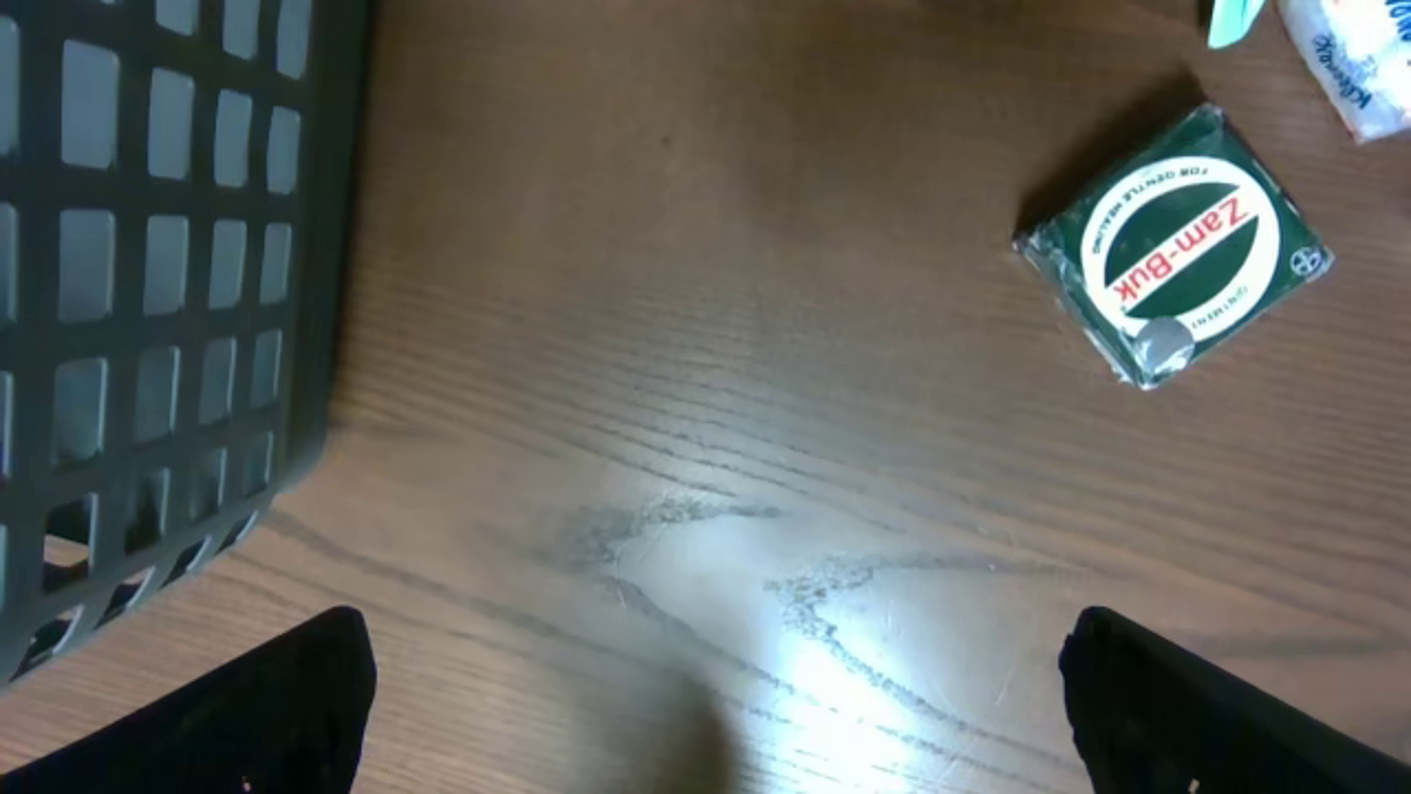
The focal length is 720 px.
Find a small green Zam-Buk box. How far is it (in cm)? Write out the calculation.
Pixel: (1182, 245)
Edge pixels: (1118, 171), (1232, 331)
Size in pixels = sqrt((1232 - 1118)^2 + (331 - 171)^2) = 196 px
True size: about 6.0 cm
Depth = focal length * true size / size in pixels = 720 * 6.0 / 196 = 22.0 cm
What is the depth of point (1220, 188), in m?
0.209
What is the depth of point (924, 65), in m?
0.240
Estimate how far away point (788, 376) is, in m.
0.267
